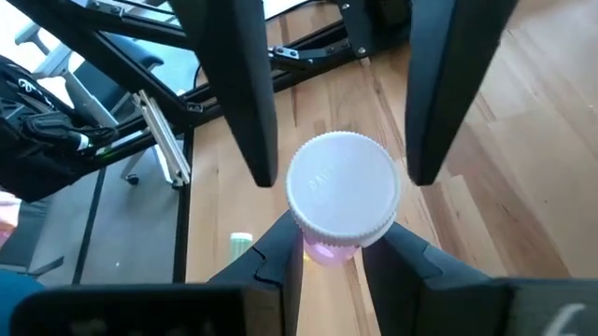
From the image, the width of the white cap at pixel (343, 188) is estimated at 2.5 cm.
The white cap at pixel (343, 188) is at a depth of 6.7 cm.
